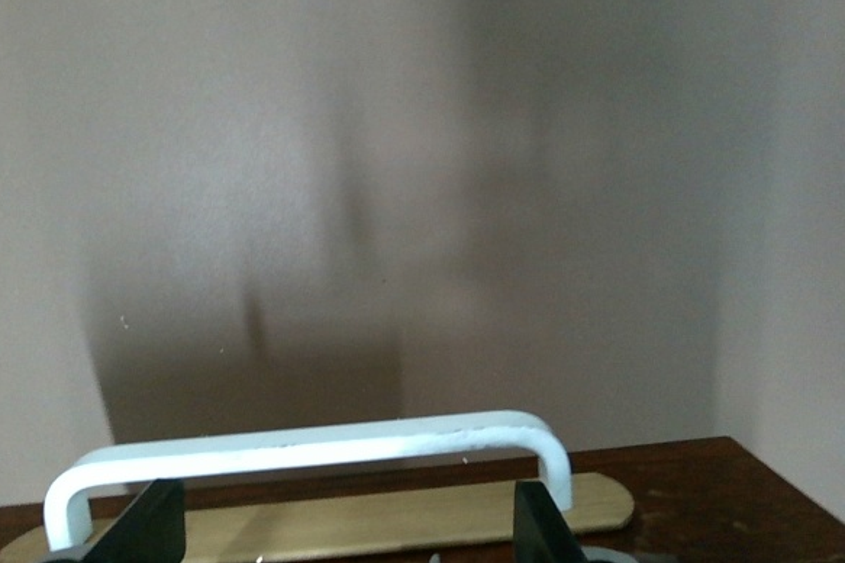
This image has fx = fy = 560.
Question: How far would my fingertips travel in a straight line to get to the handle seen at <310, 451>? In centimeters, please.
Answer: about 1.9 centimeters

